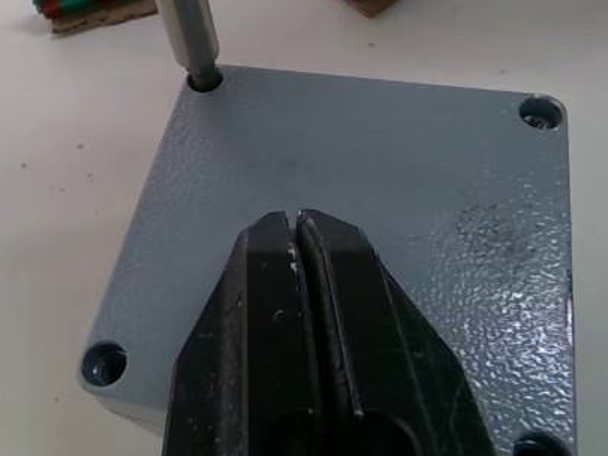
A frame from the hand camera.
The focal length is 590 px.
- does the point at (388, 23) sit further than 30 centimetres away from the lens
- no
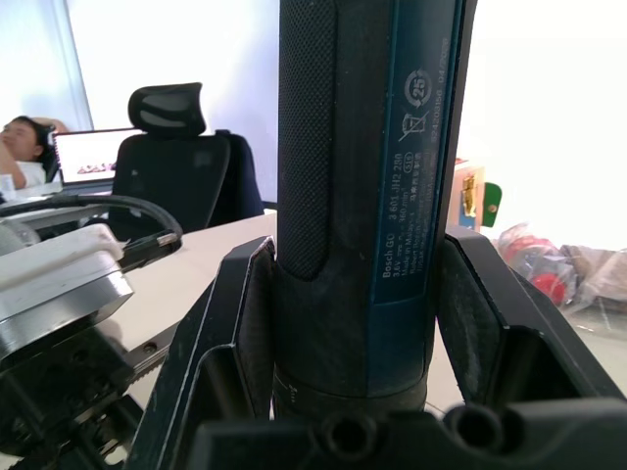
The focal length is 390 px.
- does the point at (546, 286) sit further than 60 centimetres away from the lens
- no
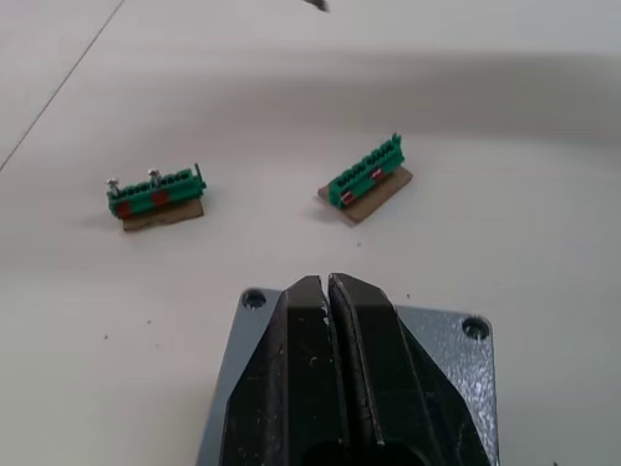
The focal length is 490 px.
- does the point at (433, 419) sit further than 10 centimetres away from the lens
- no
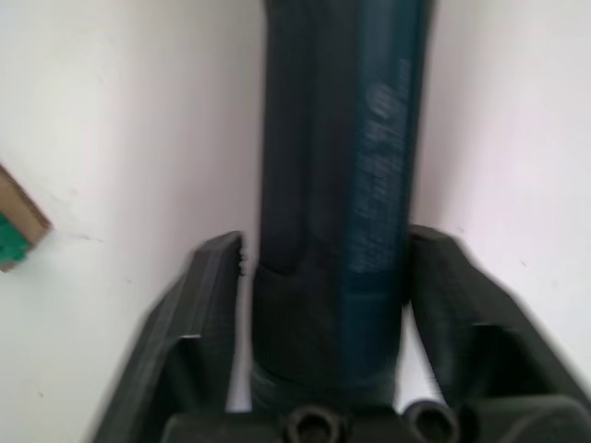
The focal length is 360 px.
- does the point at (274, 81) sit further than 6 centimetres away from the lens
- yes
